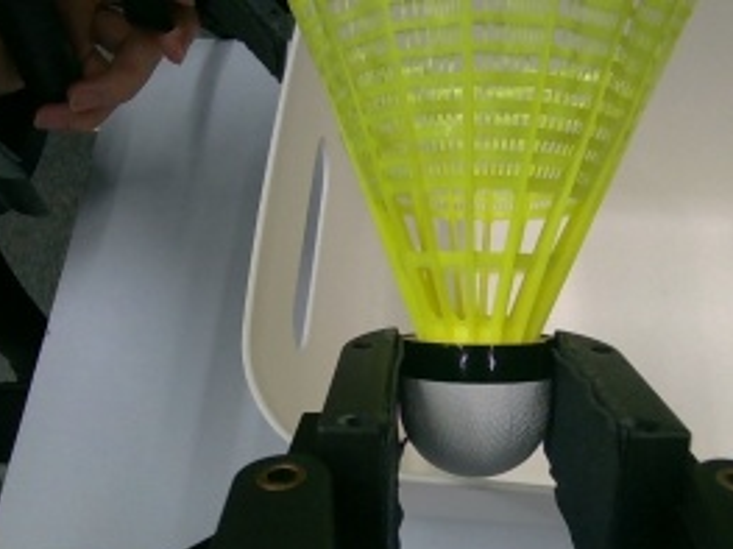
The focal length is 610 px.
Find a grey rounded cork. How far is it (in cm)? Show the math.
Location: (480, 419)
Opposite edges: (476, 346), (476, 475)
Apparent span = 475 - 346 = 129 px
Physical span ≈ 2.0 cm
Depth = focal length × physical span / apparent span = 610 × 2.0 / 129 = 9.5 cm
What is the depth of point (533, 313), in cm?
9.2
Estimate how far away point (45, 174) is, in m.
1.147
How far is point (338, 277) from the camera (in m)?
0.243
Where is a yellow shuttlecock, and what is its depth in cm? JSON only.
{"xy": [494, 168], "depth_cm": 8.1}
